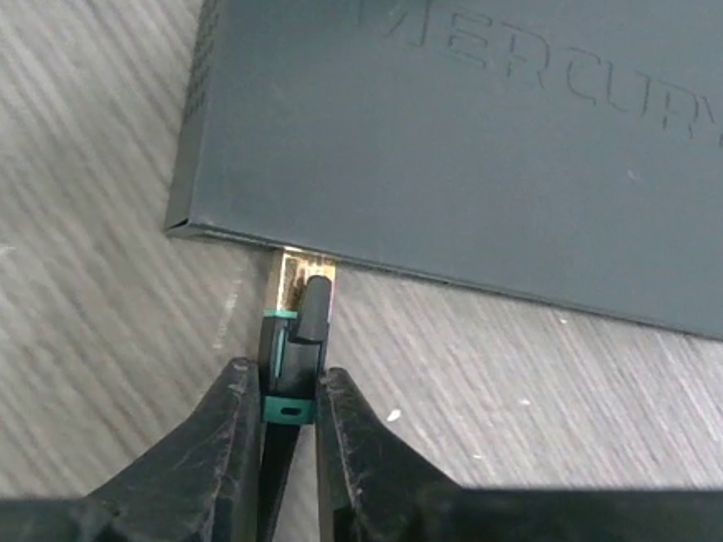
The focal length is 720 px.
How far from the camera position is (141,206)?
14.3 cm

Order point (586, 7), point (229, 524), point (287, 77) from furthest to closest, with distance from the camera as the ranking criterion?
point (586, 7), point (287, 77), point (229, 524)

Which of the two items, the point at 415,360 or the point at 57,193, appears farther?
the point at 415,360

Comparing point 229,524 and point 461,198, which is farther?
point 461,198

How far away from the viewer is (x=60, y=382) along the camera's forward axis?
0.438 ft

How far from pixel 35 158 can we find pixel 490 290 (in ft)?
0.312

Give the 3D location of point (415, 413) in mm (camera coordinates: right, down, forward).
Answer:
(12, 33, 167)

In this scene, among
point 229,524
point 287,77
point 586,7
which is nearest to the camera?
point 229,524

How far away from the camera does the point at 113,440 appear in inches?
5.39

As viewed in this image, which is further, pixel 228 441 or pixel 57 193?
pixel 57 193

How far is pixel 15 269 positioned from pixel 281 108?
0.059 metres

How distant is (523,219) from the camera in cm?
15.4

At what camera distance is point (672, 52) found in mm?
172

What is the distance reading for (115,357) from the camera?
138 millimetres

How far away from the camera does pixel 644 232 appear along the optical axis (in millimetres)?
168

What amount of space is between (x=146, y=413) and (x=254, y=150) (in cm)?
5.7

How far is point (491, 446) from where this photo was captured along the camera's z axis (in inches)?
6.91

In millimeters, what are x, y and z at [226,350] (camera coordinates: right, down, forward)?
(-29, 17, 148)

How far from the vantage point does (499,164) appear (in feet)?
0.495

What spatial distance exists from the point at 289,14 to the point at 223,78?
0.018 m

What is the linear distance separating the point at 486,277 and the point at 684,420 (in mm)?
93

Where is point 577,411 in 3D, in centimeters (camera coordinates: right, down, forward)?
(5.5, 3.6, 18.8)

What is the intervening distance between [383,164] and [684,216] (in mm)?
79
